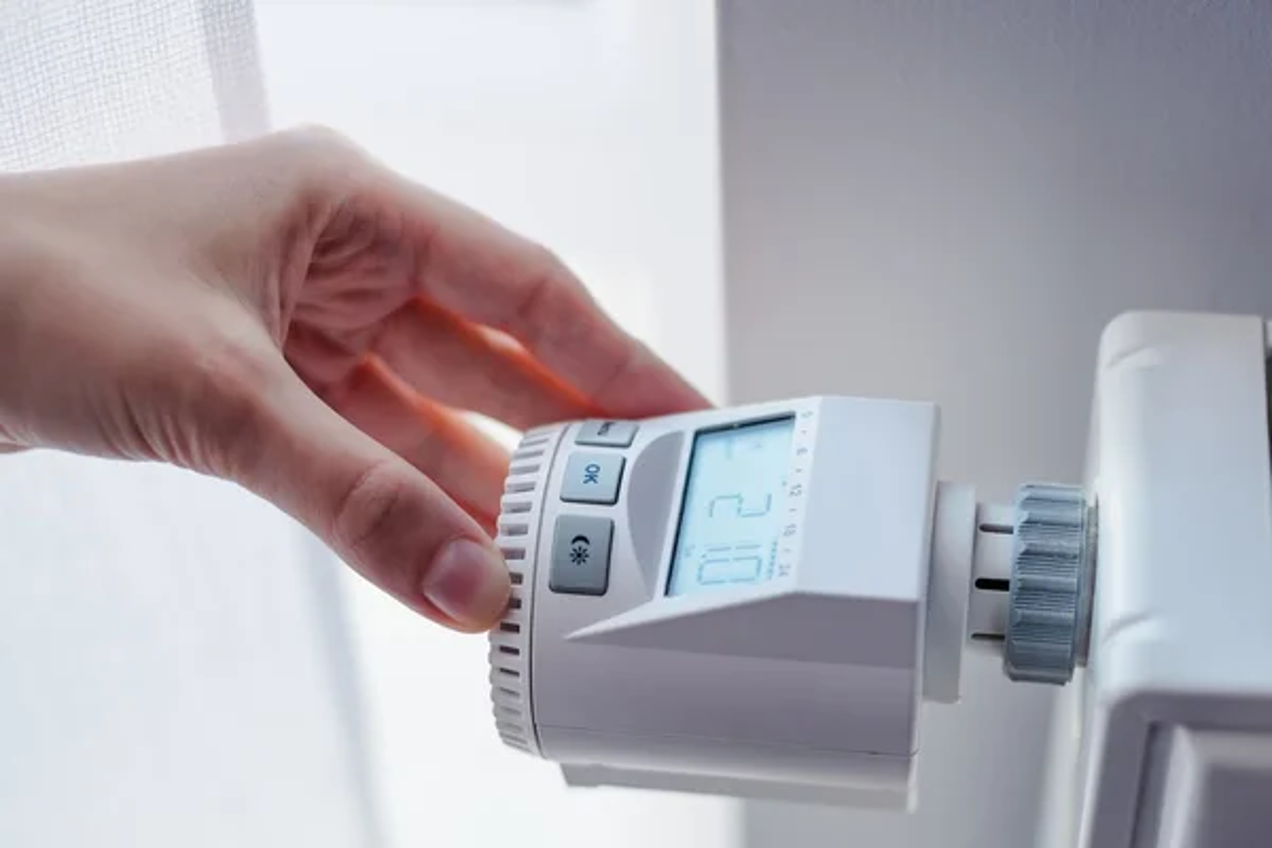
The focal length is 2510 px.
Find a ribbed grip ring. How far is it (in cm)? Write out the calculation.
Location: (1048, 584)
Opposite edges: (1041, 681), (1056, 486)
Apparent size = sqrt((1056 - 1041)^2 + (681 - 486)^2) = 196 px
True size ≈ 3.0 cm
Depth = focal length * true size / apparent size = 2510 * 3.0 / 196 = 38.4 cm
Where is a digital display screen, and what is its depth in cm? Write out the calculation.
Location: (732, 507)
Opposite edges: (700, 590), (762, 422)
Apparent size = sqrt((762 - 700)^2 + (590 - 422)^2) = 179 px
True size ≈ 2.9 cm
Depth = focal length * true size / apparent size = 2510 * 2.9 / 179 = 40.7 cm
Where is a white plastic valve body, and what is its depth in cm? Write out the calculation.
Location: (738, 643)
Opposite edges: (492, 639), (967, 584)
Apparent size = sqrt((967 - 492)^2 + (639 - 584)^2) = 478 px
True size ≈ 7.5 cm
Depth = focal length * true size / apparent size = 2510 * 7.5 / 478 = 39.4 cm
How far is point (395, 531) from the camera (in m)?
0.393
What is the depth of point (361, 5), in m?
0.486
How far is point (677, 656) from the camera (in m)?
0.388
